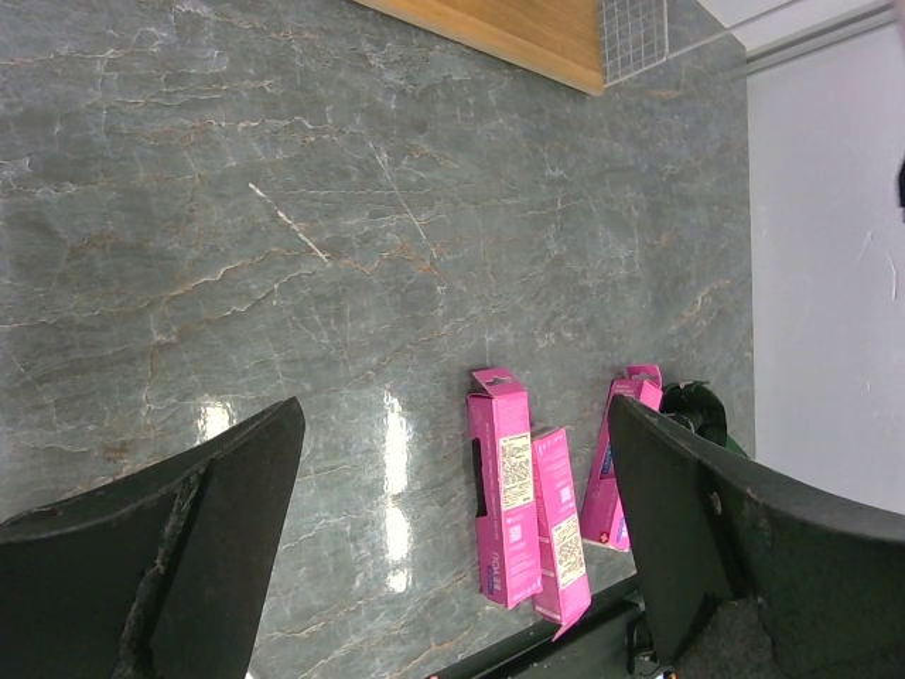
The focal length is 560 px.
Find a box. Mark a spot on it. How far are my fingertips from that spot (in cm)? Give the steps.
Where the fingertips would meet: at (454, 411), depth: about 14.9 cm
Box: at (498, 409), depth: about 40.7 cm
Forward = object depth - fingertip depth = 40.7 - 14.9 = 25.8 cm
Right of the fingertips: about 2.9 cm
Down from the fingertips: about 3.1 cm
Total distance = sqrt(forward^2 + right^2 + down^2) = sqrt(25.8^2 + 2.9^2 + 3.1^2) = 26.1 cm
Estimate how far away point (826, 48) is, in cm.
78.7
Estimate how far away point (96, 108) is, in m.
0.27
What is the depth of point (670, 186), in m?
0.66
